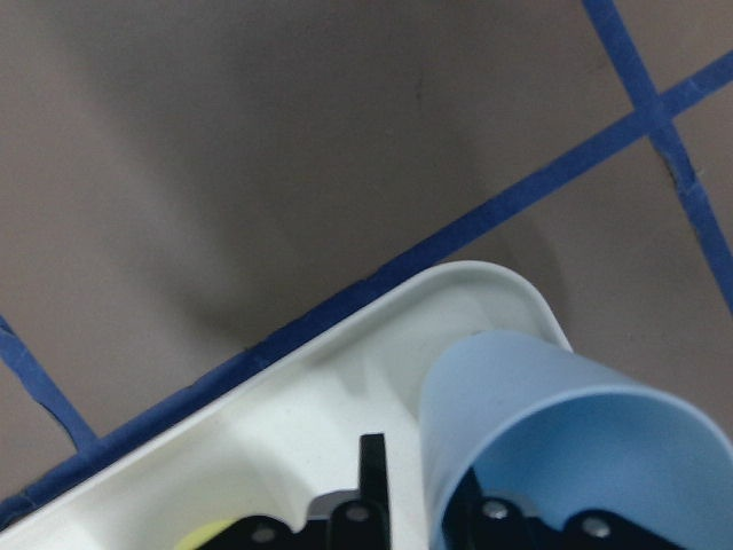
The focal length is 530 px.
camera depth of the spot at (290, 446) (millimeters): 204
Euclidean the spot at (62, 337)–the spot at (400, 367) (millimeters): 123
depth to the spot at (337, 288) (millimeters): 197
